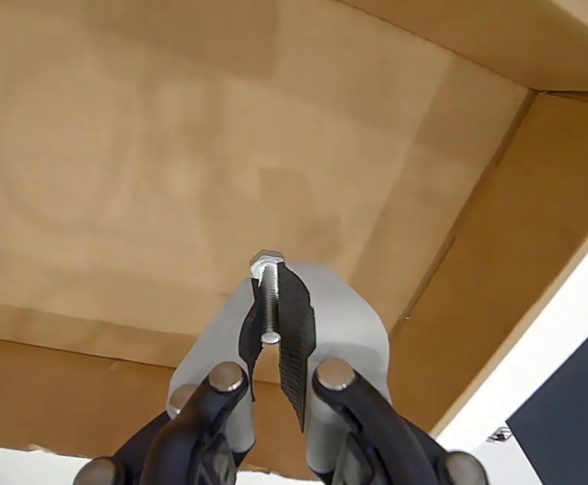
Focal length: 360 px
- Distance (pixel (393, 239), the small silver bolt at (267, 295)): 3.6 inches
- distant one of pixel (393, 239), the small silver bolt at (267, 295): pixel (393, 239)
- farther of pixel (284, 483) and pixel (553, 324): pixel (284, 483)
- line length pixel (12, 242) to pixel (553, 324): 12.8 inches
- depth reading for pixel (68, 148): 6.3 inches
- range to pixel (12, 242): 6.9 inches
